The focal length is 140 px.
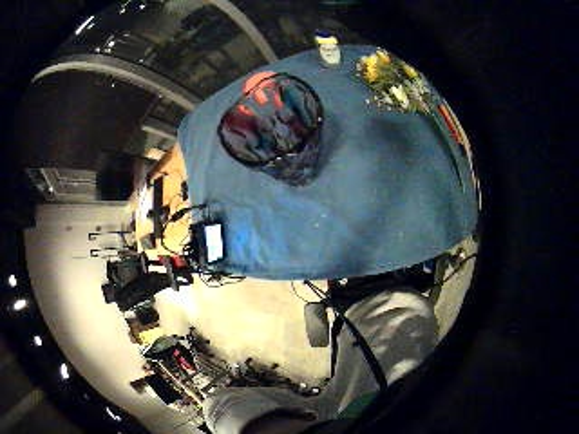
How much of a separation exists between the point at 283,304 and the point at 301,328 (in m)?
0.349

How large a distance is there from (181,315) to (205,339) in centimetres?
63.8

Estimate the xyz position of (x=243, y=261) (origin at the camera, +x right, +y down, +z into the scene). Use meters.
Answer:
(-0.015, 0.128, 0.438)

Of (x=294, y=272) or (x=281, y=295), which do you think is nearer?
(x=294, y=272)

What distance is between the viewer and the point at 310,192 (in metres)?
0.348

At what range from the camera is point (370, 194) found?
27.0 centimetres

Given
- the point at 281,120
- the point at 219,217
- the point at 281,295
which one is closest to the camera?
the point at 281,120

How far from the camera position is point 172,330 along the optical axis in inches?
92.29

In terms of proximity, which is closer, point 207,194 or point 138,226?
point 207,194

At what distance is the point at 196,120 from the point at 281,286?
1.542 meters

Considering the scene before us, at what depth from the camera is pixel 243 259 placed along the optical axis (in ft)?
1.438

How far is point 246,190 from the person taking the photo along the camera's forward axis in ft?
1.448

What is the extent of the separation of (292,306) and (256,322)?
1.731ft

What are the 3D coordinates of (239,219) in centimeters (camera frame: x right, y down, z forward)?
(-2.6, -0.5, 45.0)

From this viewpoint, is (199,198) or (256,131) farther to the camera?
(199,198)

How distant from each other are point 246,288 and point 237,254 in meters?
1.285

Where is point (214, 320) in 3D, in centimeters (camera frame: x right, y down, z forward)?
(-49.5, 147.7, 176.8)

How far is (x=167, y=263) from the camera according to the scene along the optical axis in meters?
0.811

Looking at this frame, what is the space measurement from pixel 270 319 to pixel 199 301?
113.5 cm

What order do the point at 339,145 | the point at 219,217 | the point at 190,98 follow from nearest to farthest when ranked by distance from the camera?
the point at 339,145 → the point at 219,217 → the point at 190,98

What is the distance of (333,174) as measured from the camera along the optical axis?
318 mm

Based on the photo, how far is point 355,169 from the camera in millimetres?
289

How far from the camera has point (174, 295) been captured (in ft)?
7.424
